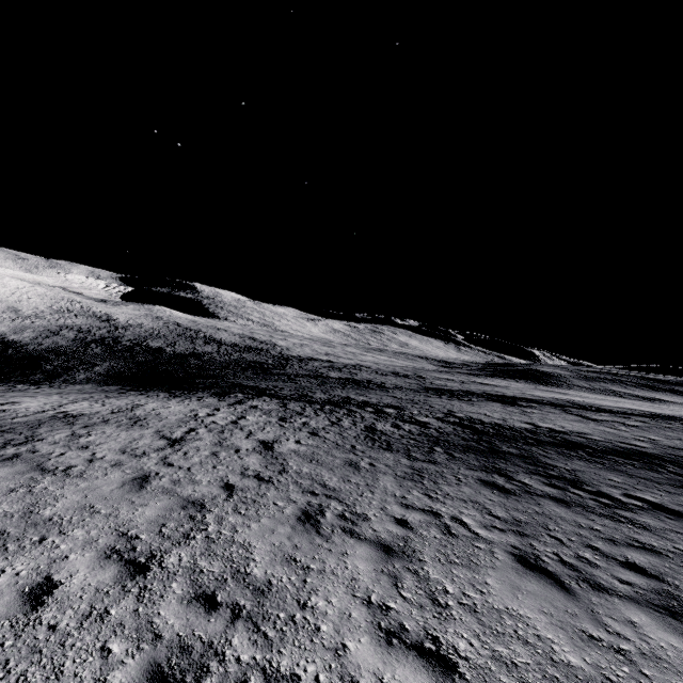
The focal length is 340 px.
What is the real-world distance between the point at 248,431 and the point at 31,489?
7899 mm

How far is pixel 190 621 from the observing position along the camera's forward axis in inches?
157

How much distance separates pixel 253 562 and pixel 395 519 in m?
3.27

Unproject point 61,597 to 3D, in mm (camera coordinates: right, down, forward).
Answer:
(-3413, 3114, 4160)

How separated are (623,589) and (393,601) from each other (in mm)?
3930

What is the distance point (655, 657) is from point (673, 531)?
16.4 feet

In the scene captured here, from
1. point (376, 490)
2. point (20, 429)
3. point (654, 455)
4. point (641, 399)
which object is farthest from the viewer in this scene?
point (641, 399)

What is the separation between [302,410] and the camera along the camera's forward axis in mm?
21516

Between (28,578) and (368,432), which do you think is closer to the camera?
(28,578)

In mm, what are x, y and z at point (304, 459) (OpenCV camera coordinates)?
(-1201, 3847, 11141)

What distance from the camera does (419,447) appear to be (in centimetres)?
1380

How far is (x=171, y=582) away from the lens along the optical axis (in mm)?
4648

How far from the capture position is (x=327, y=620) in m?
4.24

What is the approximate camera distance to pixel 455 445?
1436cm

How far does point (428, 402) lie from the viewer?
27.5 metres

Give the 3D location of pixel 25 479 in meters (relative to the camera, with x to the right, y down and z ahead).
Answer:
(-6.92, 3.02, 7.47)

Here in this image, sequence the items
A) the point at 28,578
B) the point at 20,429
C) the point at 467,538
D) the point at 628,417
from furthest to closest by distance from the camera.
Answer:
the point at 628,417 → the point at 20,429 → the point at 467,538 → the point at 28,578

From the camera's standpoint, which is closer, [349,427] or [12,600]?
[12,600]

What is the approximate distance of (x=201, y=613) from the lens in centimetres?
415

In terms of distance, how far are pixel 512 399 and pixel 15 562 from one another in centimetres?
3285

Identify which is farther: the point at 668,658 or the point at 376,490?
the point at 376,490

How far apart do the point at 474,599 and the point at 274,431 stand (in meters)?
11.1

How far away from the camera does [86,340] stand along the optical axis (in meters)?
69.4
